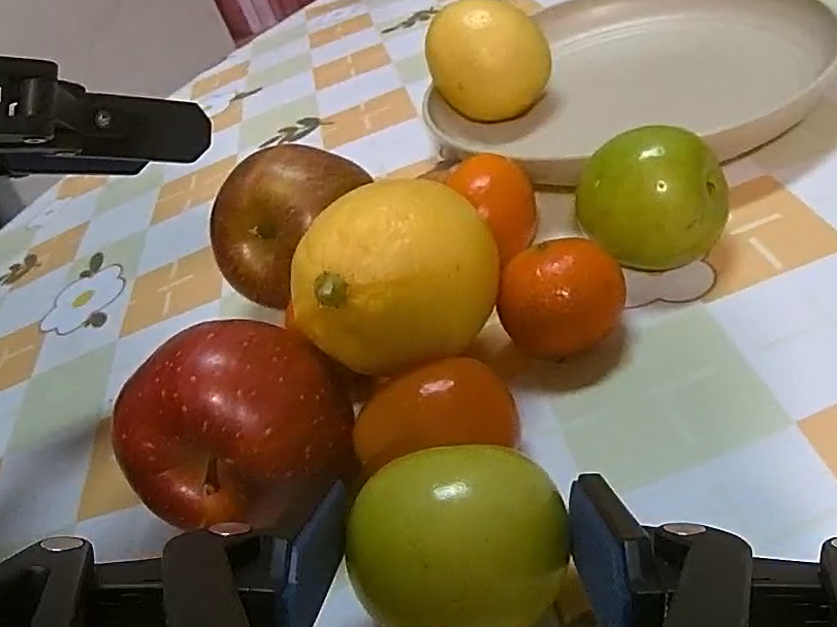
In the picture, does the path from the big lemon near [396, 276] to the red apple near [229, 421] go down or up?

down

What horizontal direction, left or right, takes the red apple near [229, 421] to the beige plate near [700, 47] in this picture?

right

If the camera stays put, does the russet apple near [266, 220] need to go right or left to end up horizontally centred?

right

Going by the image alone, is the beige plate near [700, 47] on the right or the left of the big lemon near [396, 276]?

right

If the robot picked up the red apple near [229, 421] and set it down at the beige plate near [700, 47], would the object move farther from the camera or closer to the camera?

farther

